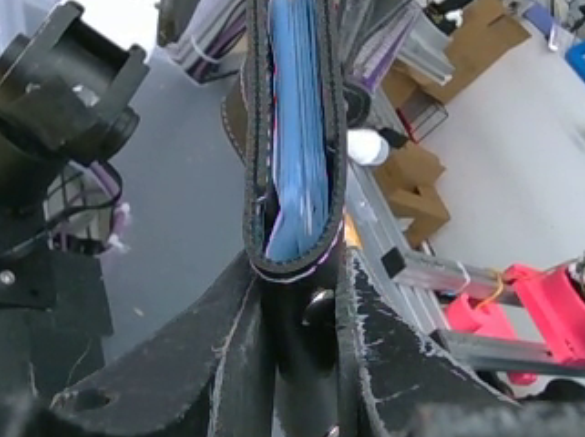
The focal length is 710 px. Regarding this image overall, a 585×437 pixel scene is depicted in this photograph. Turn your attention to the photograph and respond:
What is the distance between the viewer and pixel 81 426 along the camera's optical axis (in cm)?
4.2

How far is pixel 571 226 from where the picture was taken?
8.502 ft

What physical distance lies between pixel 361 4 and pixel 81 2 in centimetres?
30.9

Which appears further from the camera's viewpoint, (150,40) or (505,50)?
(505,50)

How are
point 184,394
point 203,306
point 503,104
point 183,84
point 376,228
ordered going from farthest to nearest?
1. point 503,104
2. point 376,228
3. point 183,84
4. point 203,306
5. point 184,394

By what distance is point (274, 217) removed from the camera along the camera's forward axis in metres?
0.111

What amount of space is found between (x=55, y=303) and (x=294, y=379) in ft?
1.295

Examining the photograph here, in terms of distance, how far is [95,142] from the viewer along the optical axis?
43.5cm

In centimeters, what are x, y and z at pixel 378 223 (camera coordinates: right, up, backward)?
(10.9, -0.5, -90.2)

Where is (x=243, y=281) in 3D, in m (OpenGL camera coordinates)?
(-0.008, -0.010, -0.119)

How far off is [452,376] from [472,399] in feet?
0.159

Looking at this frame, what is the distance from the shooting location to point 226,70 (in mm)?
830

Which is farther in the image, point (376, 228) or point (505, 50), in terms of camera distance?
point (505, 50)

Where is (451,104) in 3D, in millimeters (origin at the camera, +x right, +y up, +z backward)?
(700, 502, -3066)

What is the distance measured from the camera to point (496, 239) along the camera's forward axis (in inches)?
109.94

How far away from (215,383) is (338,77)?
58mm

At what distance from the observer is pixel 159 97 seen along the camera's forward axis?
74.2 cm

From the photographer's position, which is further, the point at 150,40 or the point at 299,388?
the point at 150,40

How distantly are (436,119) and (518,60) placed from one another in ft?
1.432

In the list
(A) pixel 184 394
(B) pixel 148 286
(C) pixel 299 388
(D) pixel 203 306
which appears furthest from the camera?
(B) pixel 148 286

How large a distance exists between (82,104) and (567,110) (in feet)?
8.514

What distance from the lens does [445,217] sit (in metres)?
2.938

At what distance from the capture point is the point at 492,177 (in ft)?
9.366
